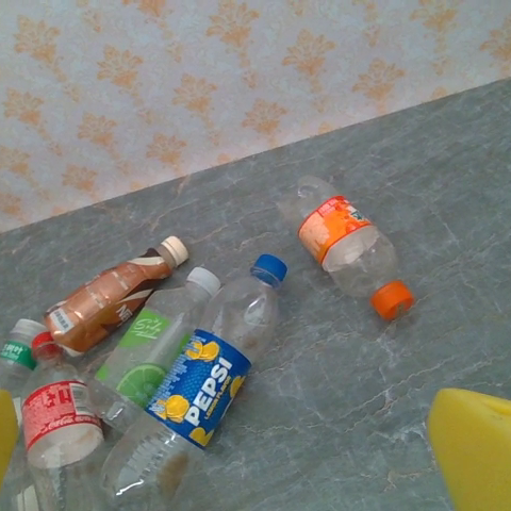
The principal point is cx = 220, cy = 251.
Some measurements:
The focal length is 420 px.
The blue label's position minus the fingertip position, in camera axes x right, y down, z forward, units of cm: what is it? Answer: (-1.9, 7.2, 22.1)
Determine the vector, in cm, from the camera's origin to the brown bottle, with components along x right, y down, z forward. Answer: (-12.4, 5.7, 41.5)
